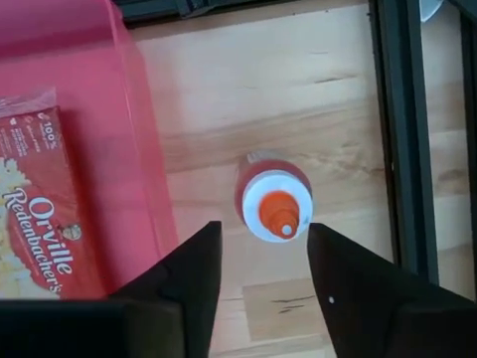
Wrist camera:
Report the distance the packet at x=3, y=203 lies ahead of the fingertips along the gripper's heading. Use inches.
3.7 in
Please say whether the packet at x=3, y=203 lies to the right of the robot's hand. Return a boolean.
false
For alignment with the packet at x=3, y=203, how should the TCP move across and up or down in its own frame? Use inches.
left: 6.4 in / down: 1.3 in
